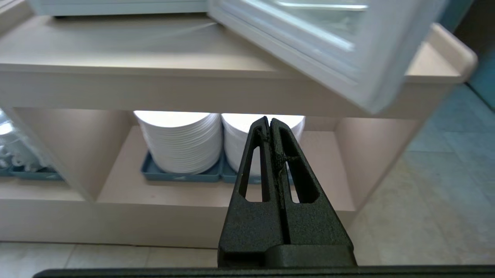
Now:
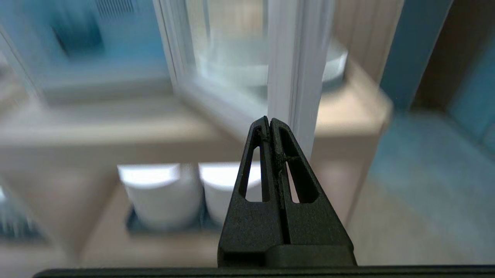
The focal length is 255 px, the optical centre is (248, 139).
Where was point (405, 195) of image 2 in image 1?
[418, 156]
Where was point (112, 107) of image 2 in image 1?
[135, 33]
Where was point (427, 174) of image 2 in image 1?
[441, 136]
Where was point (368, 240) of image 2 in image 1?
[378, 197]
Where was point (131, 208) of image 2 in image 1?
[146, 153]
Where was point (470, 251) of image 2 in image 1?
[476, 212]
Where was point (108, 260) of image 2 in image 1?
[125, 204]
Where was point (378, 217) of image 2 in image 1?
[389, 176]
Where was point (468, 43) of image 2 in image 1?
out of view
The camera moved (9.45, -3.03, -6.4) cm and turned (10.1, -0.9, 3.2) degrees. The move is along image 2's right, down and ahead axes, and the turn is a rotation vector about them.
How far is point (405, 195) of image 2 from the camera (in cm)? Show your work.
Match in image 1: (418, 156)
Lens distortion: small
Without the rotation = (418, 156) rotated by (-10.1, 0.9, -3.2) degrees = (430, 192)
Disparity in x = 430 - 405 = 25 px
Pixels from centre = 430 - 248 = 182 px
Depth = (focal length × move right - pixels from centre × move ahead) / disparity = (255 × 9.45 - 182 × (-6.4)) / 25 = (2409.75 - (-1164.8)) / 25 = 3574.55 / 25 = 143.0 cm
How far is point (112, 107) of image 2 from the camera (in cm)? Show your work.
Match in image 1: (135, 33)
Lens distortion: small
Without the rotation = (135, 33) rotated by (-10.1, 0.9, -3.2) degrees = (141, 89)
Disparity in x = 141 - 112 = 29 px
Pixels from centre = 141 - 248 = -107 px
Depth = (focal length × move right - pixels from centre × move ahead) / disparity = (255 × 9.45 - (-107) × (-6.4)) / 29 = (2409.75 - 684.8) / 29 = 1724.95 / 29 = 59.5 cm
